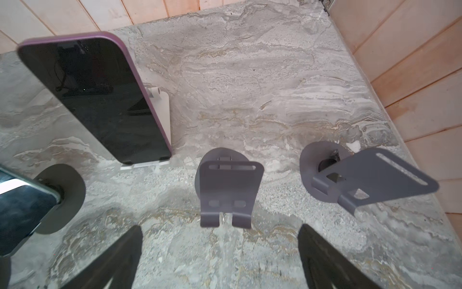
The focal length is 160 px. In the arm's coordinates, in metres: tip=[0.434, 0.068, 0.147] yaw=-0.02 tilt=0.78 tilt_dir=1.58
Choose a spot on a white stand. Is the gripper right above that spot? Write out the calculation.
White stand: at (157, 96)
Spot straight below the gripper: (220, 217)
Error right in the image ~ -0.095 m
Error up in the image ~ 0.158 m
Image right, in the arm's axes = (cos(yaw), sin(yaw)) = (cos(-0.02), sin(-0.02)) = (1.000, -0.020)
Image up, in the arm's axes = (-sin(yaw), cos(yaw)) = (0.020, 1.000)
Move = error right * image right + error up * image up = -0.095 * (1.000, -0.020) + 0.158 * (0.020, 1.000) = (-0.092, 0.160) m
New position = tip + move = (0.434, 0.068) + (-0.092, 0.160) = (0.342, 0.228) m
Distance to move = sqrt((-0.092)**2 + 0.160**2) = 0.185 m
Lined up (within 0.02 m)? 0.185 >= 0.02, so no
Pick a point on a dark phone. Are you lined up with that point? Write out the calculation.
Dark phone: at (82, 65)
Spot straight below the gripper: (220, 217)
Error right in the image ~ -0.098 m
Error up in the image ~ 0.106 m
Image right, in the arm's axes = (cos(yaw), sin(yaw)) = (cos(-0.02), sin(-0.02)) = (1.000, -0.020)
Image up, in the arm's axes = (-sin(yaw), cos(yaw)) = (0.020, 1.000)
Move = error right * image right + error up * image up = -0.098 * (1.000, -0.020) + 0.106 * (0.020, 1.000) = (-0.096, 0.108) m
New position = tip + move = (0.434, 0.068) + (-0.096, 0.108) = (0.338, 0.176) m
Distance to move = sqrt((-0.096)**2 + 0.108**2) = 0.144 m
Lined up (within 0.02 m)? 0.144 >= 0.02, so no
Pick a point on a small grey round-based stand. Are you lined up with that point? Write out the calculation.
Small grey round-based stand: at (58, 177)
Spot straight below the gripper: (220, 217)
Error right in the image ~ -0.232 m
Error up in the image ~ 0.047 m
Image right, in the arm's axes = (cos(yaw), sin(yaw)) = (cos(-0.02), sin(-0.02)) = (1.000, -0.020)
Image up, in the arm's axes = (-sin(yaw), cos(yaw)) = (0.020, 1.000)
Move = error right * image right + error up * image up = -0.232 * (1.000, -0.020) + 0.047 * (0.020, 1.000) = (-0.231, 0.052) m
New position = tip + move = (0.434, 0.068) + (-0.231, 0.052) = (0.203, 0.120) m
Distance to move = sqrt((-0.231)**2 + 0.052**2) = 0.237 m
Lined up (within 0.02 m)? 0.237 >= 0.02, so no
